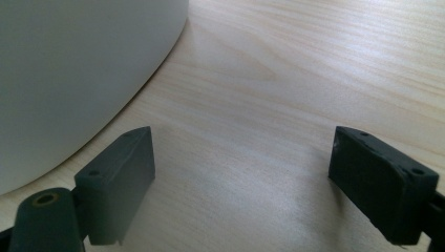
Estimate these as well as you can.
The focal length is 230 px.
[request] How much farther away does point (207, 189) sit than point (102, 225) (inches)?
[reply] 1.5
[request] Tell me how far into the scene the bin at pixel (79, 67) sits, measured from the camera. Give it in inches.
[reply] 3.6
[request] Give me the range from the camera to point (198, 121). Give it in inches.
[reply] 4.6
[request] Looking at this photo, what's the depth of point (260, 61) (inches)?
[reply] 5.4
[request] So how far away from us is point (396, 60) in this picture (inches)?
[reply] 5.4
